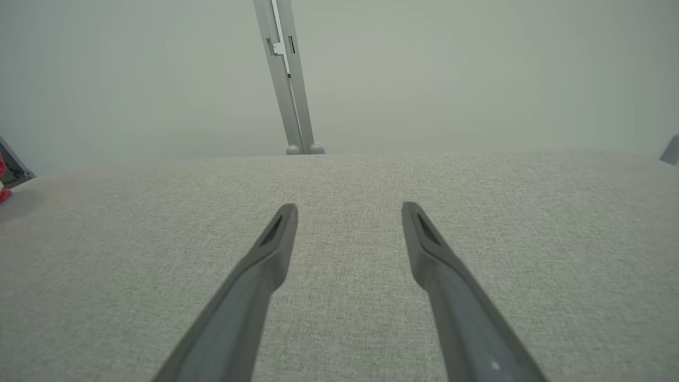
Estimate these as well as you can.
Q1. Point (297, 86) from point (255, 64), distance?
a. 5.0 cm
b. 10.9 cm
A1. b

Q2. I need the actual distance from point (433, 55) to point (473, 17), not the on-screen one.
a. 10.0 cm
b. 5.6 cm
A2. a

Q3. the depth at point (297, 86)?
a. 64.0 cm
b. 30.0 cm
A3. a

Q4. Given point (433, 55) and point (180, 249), return the one farther from the camera.
a. point (180, 249)
b. point (433, 55)
A4. b

Q5. Quick one: depth of point (369, 87)?
a. 62.3 cm
b. 131.5 cm
A5. a

